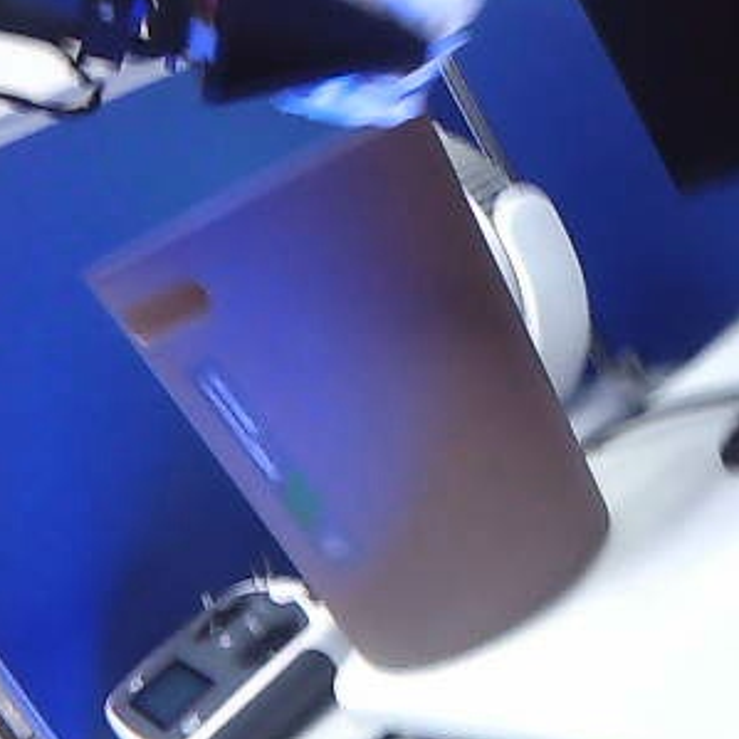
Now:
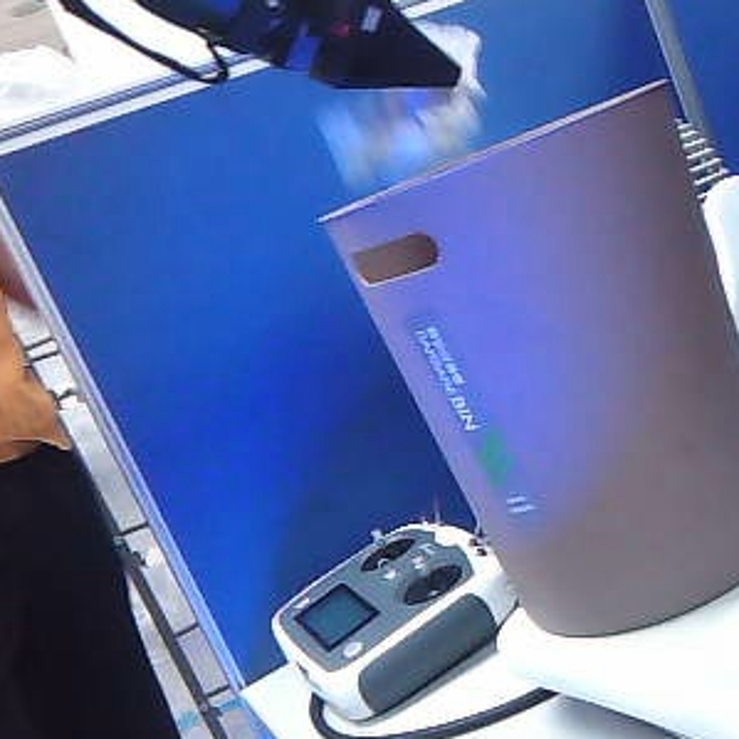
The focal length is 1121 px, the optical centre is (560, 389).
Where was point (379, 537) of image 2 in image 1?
[209, 604]
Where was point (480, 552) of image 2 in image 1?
[315, 604]
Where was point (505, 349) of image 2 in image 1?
[293, 391]
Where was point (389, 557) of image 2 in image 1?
[222, 624]
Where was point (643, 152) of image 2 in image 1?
[413, 177]
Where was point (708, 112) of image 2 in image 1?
[493, 134]
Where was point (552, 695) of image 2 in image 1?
[396, 738]
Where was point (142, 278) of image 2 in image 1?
out of view
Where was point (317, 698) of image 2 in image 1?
out of view
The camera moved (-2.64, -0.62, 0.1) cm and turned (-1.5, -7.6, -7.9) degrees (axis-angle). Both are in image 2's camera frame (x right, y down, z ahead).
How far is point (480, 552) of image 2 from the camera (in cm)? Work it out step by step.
In image 1: (315, 604)
Lens distortion: small
Corrected for the turn = (315, 604) rotated by (1.5, 7.6, 7.9) degrees = (443, 545)
Disparity in x = 443 - 480 = -37 px
Pixels from centre = 443 - 560 = -117 px
Depth = (focal length × move right - pixels from centre × move ahead) / disparity = (1121 × (-2.64) - (-117) × 0.1) / (-37) = (-2959.44 - (-11.7)) / (-37) = -2947.74 / (-37) = 79.7 cm
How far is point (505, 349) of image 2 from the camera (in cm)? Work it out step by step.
In image 1: (293, 391)
Lens distortion: small
Corrected for the turn = (293, 391) rotated by (1.5, 7.6, 7.9) degrees = (450, 336)
Disparity in x = 450 - 505 = -55 px
Pixels from centre = 450 - 560 = -110 px
Depth = (focal length × move right - pixels from centre × move ahead) / disparity = (1121 × (-2.64) - (-110) × 0.1) / (-55) = (-2959.44 - (-11)) / (-55) = -2948.44 / (-55) = 53.6 cm
